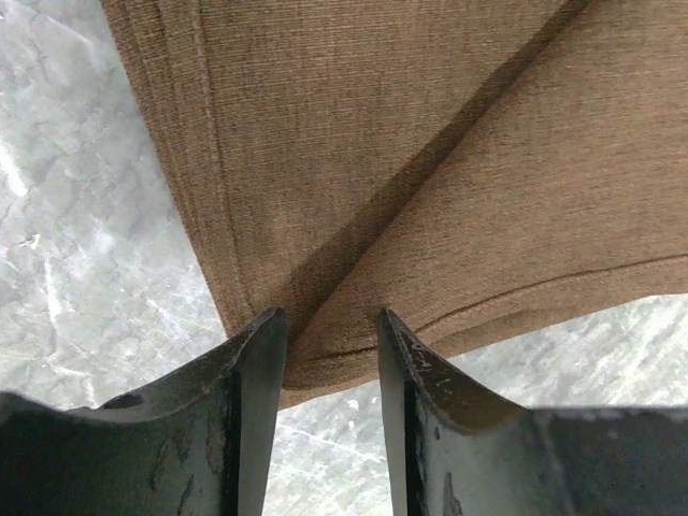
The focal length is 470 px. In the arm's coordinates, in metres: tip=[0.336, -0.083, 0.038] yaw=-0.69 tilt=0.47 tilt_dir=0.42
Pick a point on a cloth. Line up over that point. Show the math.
Cloth: pixel (493, 167)
Going straight down, the gripper lands at: (324, 297)
Gap right in the picture: about 0.057 m
Gap up in the picture: about 0.043 m
Picture right, in the arm's axes = (cos(yaw), sin(yaw)) = (cos(-0.69), sin(-0.69)) = (0.771, -0.637)
Picture up, in the arm's axes = (-sin(yaw), cos(yaw)) = (0.637, 0.771)
Move = gap right * picture right + gap up * picture up = 0.057 * (0.771, -0.637) + 0.043 * (0.637, 0.771) = (0.071, -0.003) m
Target = tip + move = (0.336, -0.083) + (0.071, -0.003) = (0.407, -0.086) m
Length of the move = sqrt(0.071^2 + (-0.003)^2) = 0.071 m
Lined up before moving (within 0.02 m)? 0.071 >= 0.02, so no
